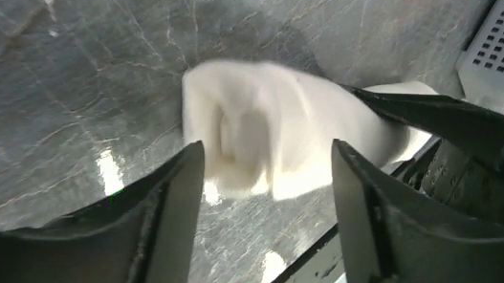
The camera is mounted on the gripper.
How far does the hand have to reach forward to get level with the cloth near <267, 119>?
1.2 centimeters
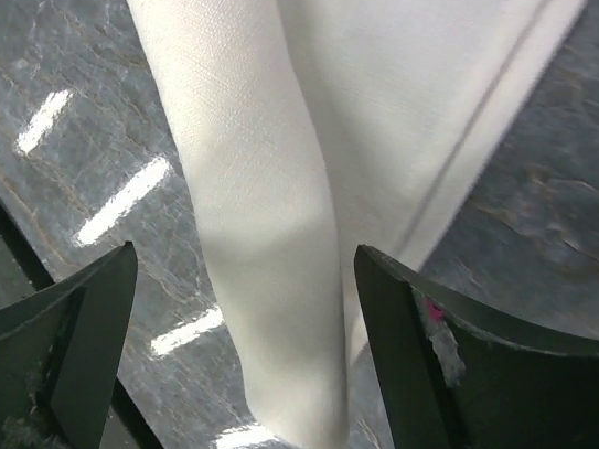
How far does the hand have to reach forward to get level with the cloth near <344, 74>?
5.2 centimeters
